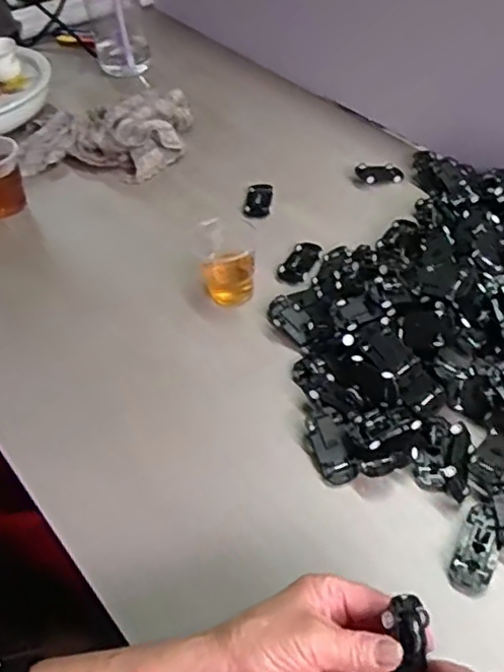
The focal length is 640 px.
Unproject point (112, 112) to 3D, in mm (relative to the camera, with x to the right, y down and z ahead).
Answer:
(-174, -289, 842)

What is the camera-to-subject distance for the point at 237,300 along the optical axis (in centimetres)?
66.2

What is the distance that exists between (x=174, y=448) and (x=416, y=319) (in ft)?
0.767

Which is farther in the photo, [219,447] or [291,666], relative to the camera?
[219,447]

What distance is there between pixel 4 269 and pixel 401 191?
18.75 inches

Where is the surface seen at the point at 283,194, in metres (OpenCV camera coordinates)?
(0.041, -0.174, 0.772)

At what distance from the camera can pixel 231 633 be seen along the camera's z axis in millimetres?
379

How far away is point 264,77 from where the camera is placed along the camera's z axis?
1.012m

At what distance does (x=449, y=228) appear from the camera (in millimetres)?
649

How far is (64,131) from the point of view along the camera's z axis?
0.865 meters

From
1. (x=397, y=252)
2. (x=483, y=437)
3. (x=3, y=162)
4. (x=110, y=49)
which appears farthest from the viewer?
(x=110, y=49)

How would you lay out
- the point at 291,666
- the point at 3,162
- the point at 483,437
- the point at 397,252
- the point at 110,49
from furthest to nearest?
the point at 110,49
the point at 3,162
the point at 397,252
the point at 483,437
the point at 291,666

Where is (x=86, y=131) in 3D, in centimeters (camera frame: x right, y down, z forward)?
(-20.6, -26.5, 85.0)

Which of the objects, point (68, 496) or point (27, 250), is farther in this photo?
point (27, 250)

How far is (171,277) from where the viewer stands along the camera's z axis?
0.698m

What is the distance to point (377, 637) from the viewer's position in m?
0.374

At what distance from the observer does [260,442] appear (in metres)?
0.548

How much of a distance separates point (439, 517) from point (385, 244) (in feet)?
0.986

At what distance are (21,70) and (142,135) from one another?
0.228 metres

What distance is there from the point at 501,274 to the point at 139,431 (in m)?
0.349

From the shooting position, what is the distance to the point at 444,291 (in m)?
0.539

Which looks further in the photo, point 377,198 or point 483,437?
point 377,198

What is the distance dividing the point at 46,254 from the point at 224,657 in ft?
1.775
